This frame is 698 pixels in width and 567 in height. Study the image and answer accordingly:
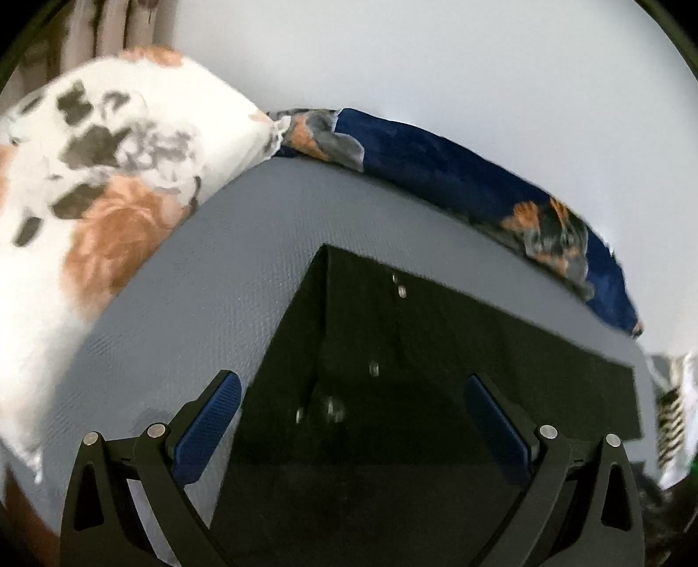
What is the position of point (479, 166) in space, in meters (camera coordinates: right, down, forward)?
(0.210, -0.192, 0.376)

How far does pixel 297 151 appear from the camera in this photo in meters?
0.422

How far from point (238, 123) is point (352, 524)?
1.604ft

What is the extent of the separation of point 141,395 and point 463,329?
1.073 feet

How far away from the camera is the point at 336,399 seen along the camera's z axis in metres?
0.201

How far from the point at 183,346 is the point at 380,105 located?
493 millimetres

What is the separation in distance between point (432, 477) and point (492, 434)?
0.154 m

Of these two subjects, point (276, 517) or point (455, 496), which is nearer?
point (276, 517)

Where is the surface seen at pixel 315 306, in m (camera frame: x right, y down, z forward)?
(-0.031, 0.021, 0.254)

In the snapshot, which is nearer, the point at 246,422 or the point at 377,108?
the point at 246,422

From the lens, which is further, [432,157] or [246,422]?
[432,157]

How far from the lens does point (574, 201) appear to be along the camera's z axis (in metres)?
0.404

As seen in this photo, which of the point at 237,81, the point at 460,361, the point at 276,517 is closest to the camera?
the point at 276,517

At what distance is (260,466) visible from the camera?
158 mm

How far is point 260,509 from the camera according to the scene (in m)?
0.136

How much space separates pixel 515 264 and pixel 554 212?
0.129 meters

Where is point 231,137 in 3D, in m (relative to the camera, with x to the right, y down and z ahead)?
(-0.166, -0.209, 0.320)

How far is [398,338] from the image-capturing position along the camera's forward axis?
0.254 meters

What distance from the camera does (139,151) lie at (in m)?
0.219

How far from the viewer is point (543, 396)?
0.257m

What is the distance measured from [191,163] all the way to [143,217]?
0.094 metres

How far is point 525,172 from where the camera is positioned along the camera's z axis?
0.417 m

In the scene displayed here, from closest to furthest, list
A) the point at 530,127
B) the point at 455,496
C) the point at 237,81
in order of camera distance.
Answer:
1. the point at 455,496
2. the point at 530,127
3. the point at 237,81
